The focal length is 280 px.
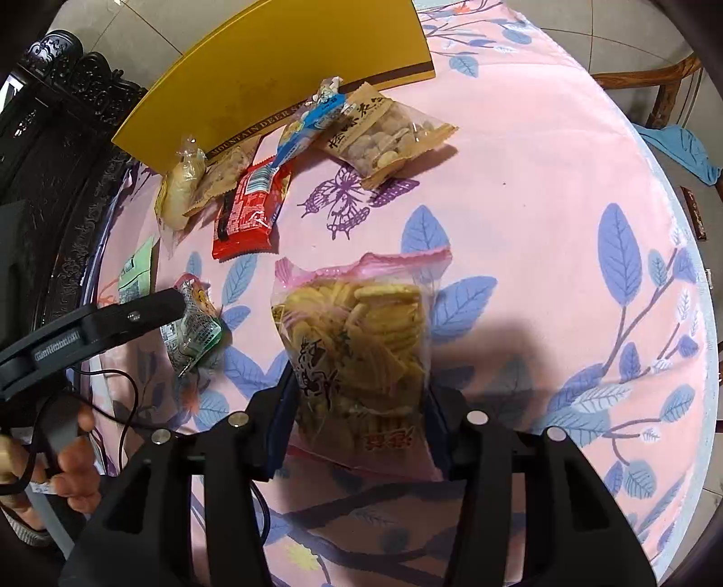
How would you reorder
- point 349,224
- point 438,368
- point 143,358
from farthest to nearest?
point 143,358, point 349,224, point 438,368

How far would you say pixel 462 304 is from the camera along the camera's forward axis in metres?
0.127

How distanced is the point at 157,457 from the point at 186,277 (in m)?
0.159

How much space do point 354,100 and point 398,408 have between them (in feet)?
0.647

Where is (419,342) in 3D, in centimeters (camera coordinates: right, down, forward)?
(2.1, 1.6, 9.4)

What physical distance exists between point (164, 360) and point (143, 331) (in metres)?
0.121

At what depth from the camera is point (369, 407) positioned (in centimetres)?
9.6

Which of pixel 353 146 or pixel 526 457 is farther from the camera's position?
pixel 353 146

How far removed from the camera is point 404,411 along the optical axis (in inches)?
3.71

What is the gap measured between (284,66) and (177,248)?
0.661 feet

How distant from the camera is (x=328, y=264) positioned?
0.529 feet

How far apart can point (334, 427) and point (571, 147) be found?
8.13 inches

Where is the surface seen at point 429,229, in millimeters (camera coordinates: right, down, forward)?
(38, -36, 143)

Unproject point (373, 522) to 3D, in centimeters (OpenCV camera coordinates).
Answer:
(0.8, 11.9, 11.0)

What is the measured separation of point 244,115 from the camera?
0.203 meters

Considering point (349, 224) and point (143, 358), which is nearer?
point (349, 224)

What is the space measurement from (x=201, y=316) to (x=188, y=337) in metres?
0.020

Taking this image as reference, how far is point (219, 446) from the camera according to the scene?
0.201ft

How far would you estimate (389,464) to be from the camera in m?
0.098

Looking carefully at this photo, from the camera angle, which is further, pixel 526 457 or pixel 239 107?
pixel 239 107

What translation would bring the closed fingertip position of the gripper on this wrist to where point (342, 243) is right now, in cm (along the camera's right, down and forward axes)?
(-1.1, -6.7, 3.3)

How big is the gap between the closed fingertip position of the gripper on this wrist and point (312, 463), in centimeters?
6.2

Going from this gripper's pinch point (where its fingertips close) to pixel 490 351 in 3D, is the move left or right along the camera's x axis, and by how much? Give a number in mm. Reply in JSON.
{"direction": "right", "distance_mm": 59}

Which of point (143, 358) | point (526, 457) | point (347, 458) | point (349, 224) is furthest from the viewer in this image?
point (143, 358)

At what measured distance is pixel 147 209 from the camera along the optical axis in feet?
1.047

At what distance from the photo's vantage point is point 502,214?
129mm

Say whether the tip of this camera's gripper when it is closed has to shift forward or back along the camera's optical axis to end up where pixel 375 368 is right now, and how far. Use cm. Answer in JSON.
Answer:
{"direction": "back", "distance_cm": 3.5}
